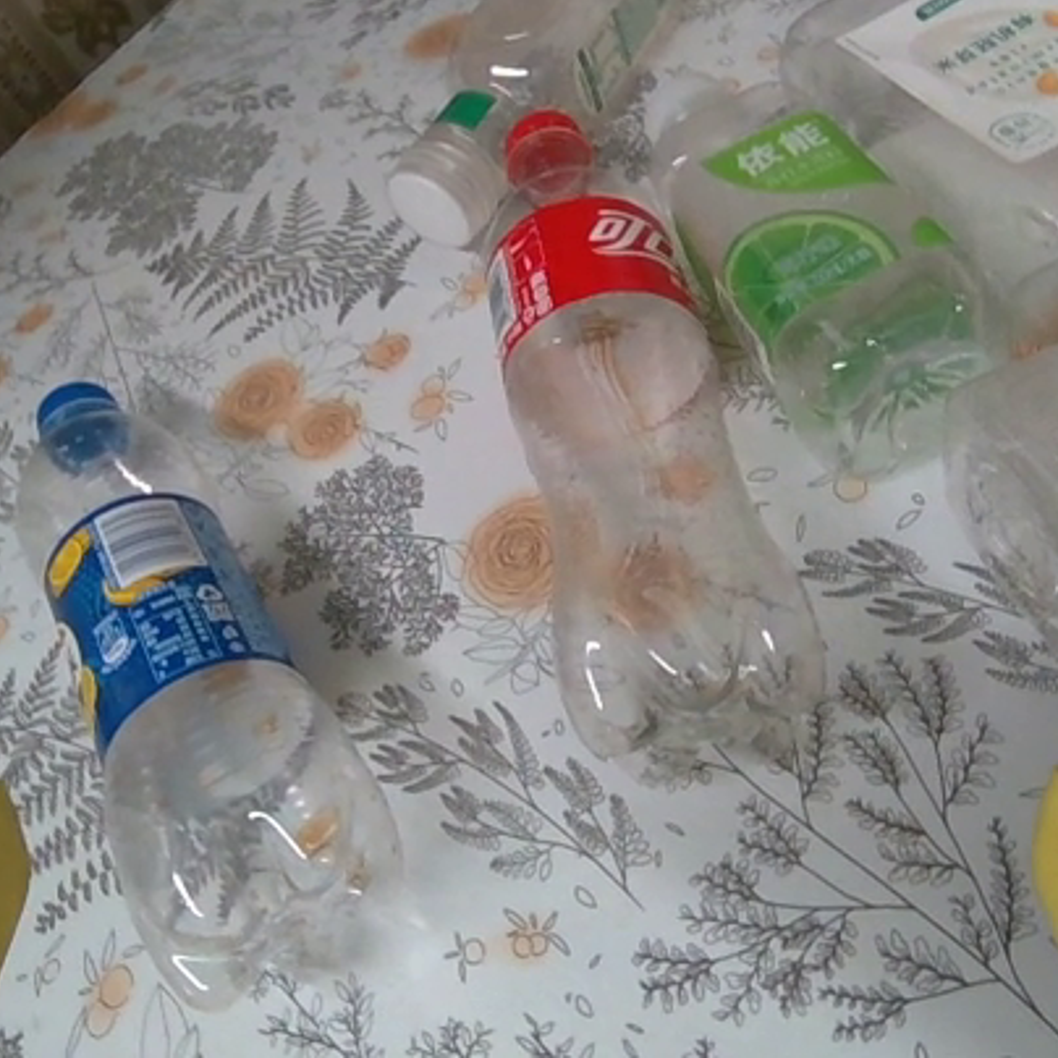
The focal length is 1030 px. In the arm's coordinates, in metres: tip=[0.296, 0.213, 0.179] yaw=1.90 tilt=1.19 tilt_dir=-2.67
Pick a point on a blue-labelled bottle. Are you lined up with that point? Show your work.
Blue-labelled bottle: at (202, 718)
Going straight down, the gripper lands: below the picture
Error right in the picture ≈ -0.120 m
Error up in the picture ≈ 0.079 m
Picture right, in the arm's axes = (cos(yaw), sin(yaw)) = (cos(1.90), sin(1.90)) = (-0.323, 0.946)
Picture up, in the arm's axes = (-sin(yaw), cos(yaw)) = (-0.946, -0.323)
Move = error right * picture right + error up * picture up = -0.120 * (-0.323, 0.946) + 0.079 * (-0.946, -0.323) = (-0.036, -0.139) m
Goal = tip + move = (0.296, 0.213) + (-0.036, -0.139) = (0.260, 0.074) m
Distance to move = sqrt((-0.036)^2 + (-0.139)^2) = 0.144 m
Lined up (within 0.02 m)? 0.144 >= 0.02, so no
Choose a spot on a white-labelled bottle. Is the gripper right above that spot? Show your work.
White-labelled bottle: at (1020, 64)
Going straight down, the gripper lands: below the picture
Error right in the picture ≈ 0.120 m
Error up in the picture ≈ 0.238 m
Picture right, in the arm's axes = (cos(yaw), sin(yaw)) = (cos(1.90), sin(1.90)) = (-0.323, 0.946)
Picture up, in the arm's axes = (-sin(yaw), cos(yaw)) = (-0.946, -0.323)
Move = error right * picture right + error up * picture up = 0.120 * (-0.323, 0.946) + 0.238 * (-0.946, -0.323) = (-0.264, 0.037) m
Goal = tip + move = (0.296, 0.213) + (-0.264, 0.037) = (0.032, 0.250) m
Distance to move = sqrt((-0.264)^2 + 0.037^2) = 0.267 m
Lined up (within 0.02 m)? 0.267 >= 0.02, so no
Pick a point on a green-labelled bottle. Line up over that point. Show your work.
Green-labelled bottle: at (813, 252)
Going straight down, the gripper lands: below the picture
Error right in the picture ≈ 0.048 m
Error up in the picture ≈ 0.178 m
Picture right, in the arm's axes = (cos(yaw), sin(yaw)) = (cos(1.90), sin(1.90)) = (-0.323, 0.946)
Picture up, in the arm's axes = (-sin(yaw), cos(yaw)) = (-0.946, -0.323)
Move = error right * picture right + error up * picture up = 0.048 * (-0.323, 0.946) + 0.178 * (-0.946, -0.323) = (-0.184, -0.012) m
Goal = tip + move = (0.296, 0.213) + (-0.184, -0.012) = (0.112, 0.201) m
Distance to move = sqrt((-0.184)^2 + (-0.012)^2) = 0.184 m
Lined up before the move (within 0.02 m)? 0.184 >= 0.02, so no
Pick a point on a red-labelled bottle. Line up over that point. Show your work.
Red-labelled bottle: at (635, 470)
Going straight down, the gripper lands: below the picture
Error right in the picture ≈ -0.008 m
Error up in the picture ≈ 0.123 m
Picture right, in the arm's axes = (cos(yaw), sin(yaw)) = (cos(1.90), sin(1.90)) = (-0.323, 0.946)
Picture up, in the arm's axes = (-sin(yaw), cos(yaw)) = (-0.946, -0.323)
Move = error right * picture right + error up * picture up = -0.008 * (-0.323, 0.946) + 0.123 * (-0.946, -0.323) = (-0.114, -0.047) m
Goal = tip + move = (0.296, 0.213) + (-0.114, -0.047) = (0.182, 0.166) m
Distance to move = sqrt((-0.114)^2 + (-0.047)^2) = 0.123 m
Lined up before the move (within 0.02 m)? 0.123 >= 0.02, so no
